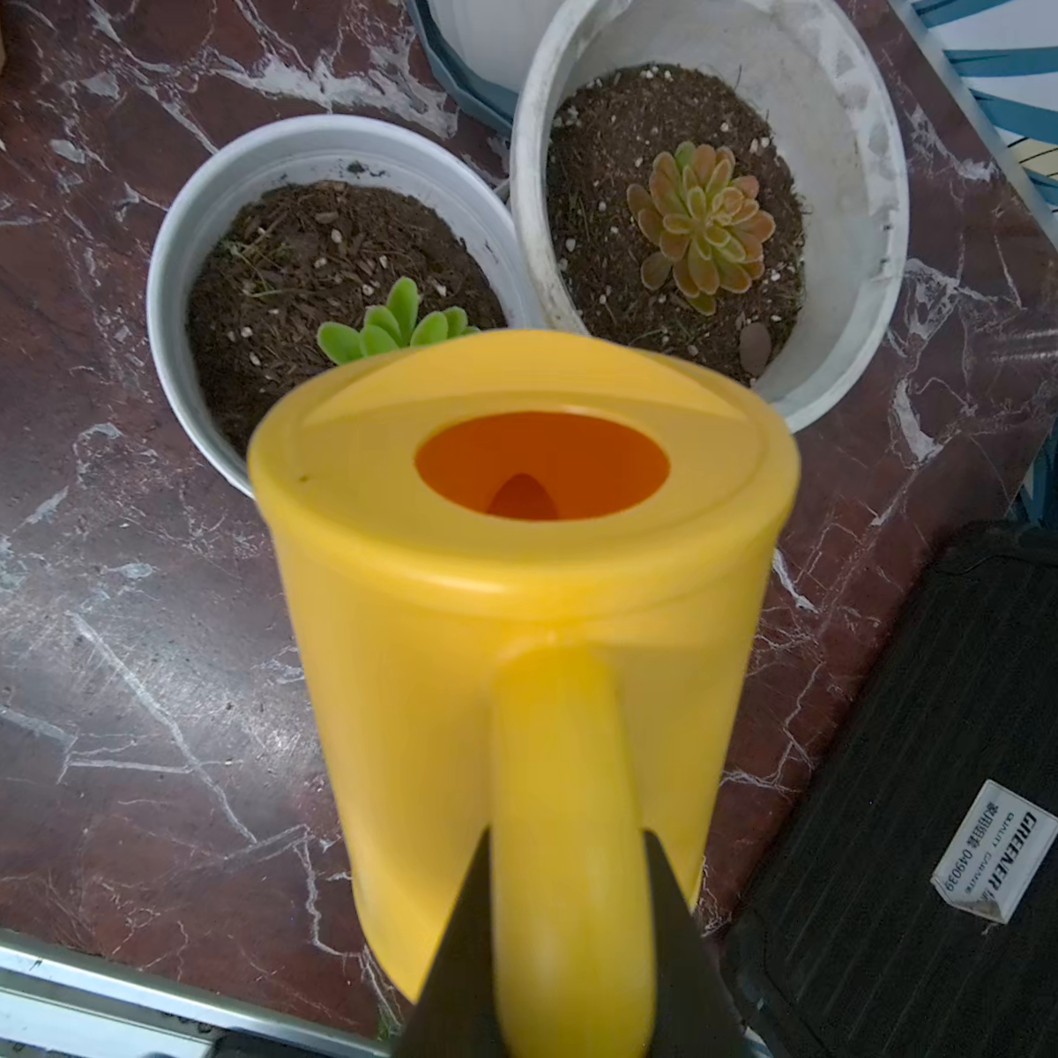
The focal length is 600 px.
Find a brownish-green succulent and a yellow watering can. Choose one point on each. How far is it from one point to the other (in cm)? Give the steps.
Brownish-green succulent: at (706, 226), depth: about 24.1 cm
Yellow watering can: at (583, 545), depth: about 7.5 cm
Gap in the image plane: about 12.6 cm
Depth gap = 24.1 - 7.5 = 16.6 cm
Straight-line distance = sqrt(gap in the image plane^2 + depth gap^2) = sqrt(12.6^2 + 16.6^2) = 20.8 cm
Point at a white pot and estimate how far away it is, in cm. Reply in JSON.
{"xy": [783, 49], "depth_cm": 23.9}
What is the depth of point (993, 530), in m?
0.429
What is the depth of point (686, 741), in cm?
9.6
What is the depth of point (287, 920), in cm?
7.2
